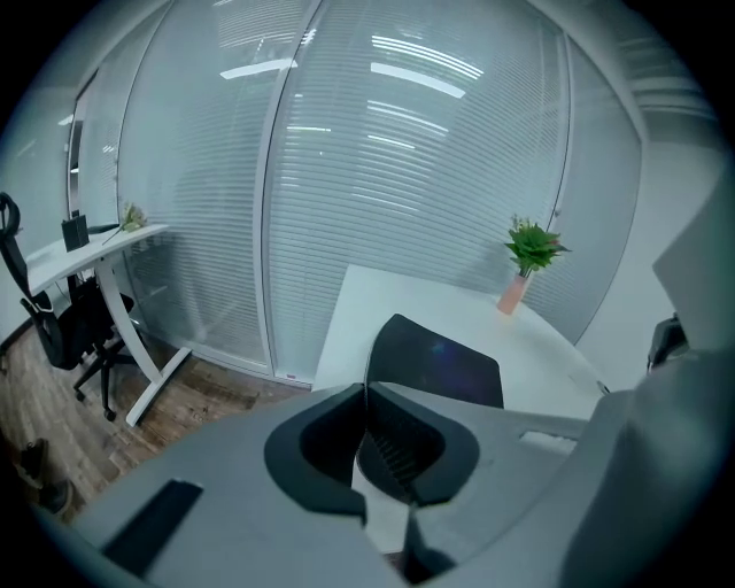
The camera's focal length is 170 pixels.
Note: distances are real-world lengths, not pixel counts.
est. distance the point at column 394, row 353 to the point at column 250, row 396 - 0.992 m.
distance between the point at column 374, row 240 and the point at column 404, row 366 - 0.452 m.
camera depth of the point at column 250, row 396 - 0.775 m.
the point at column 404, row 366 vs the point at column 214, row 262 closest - The point at column 404, row 366.
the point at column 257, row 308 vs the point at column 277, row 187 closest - The point at column 277, row 187.
